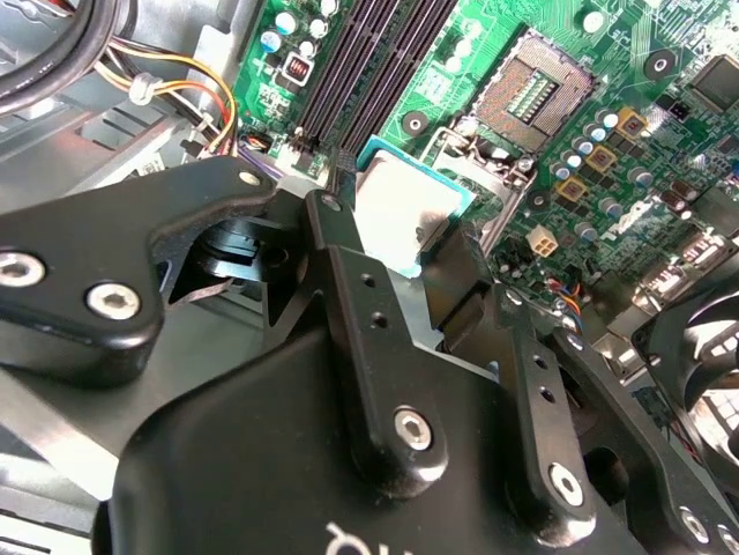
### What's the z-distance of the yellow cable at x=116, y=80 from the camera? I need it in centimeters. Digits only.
18.7

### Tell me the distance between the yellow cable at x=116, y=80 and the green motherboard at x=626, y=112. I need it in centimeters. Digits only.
22.0

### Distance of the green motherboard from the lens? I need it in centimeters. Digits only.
20.3

